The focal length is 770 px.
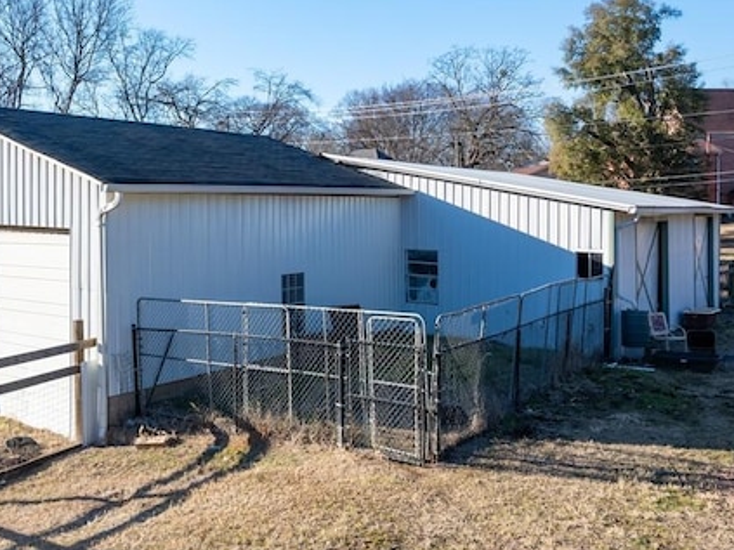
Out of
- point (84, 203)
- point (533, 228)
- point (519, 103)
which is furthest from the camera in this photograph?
point (519, 103)

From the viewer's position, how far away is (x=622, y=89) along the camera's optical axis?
41.1 meters

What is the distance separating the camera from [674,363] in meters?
13.2

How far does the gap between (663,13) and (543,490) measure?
3925cm

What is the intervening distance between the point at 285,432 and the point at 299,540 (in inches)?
107

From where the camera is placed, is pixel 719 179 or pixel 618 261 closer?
pixel 618 261

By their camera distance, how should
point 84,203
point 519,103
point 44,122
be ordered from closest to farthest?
point 84,203 < point 44,122 < point 519,103

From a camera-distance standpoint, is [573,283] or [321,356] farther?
[573,283]

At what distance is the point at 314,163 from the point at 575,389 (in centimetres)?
722

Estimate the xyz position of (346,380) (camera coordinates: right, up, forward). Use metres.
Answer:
(-0.24, -1.17, 8.54)

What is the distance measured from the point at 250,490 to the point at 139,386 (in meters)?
3.02

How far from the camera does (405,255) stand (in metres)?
15.8

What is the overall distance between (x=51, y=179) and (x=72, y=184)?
46cm

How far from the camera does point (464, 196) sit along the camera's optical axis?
15060mm

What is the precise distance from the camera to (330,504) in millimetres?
6935

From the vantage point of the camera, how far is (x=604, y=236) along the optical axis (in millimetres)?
13601

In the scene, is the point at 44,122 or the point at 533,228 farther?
the point at 533,228

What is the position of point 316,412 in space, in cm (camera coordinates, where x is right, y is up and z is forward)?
(-61, -165, 928)

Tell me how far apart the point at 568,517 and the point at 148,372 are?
18.3 feet

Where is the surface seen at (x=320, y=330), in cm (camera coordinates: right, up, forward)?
(-83, -97, 1338)

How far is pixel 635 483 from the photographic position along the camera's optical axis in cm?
757

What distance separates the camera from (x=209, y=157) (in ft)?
42.4

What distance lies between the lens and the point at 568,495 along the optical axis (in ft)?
23.7
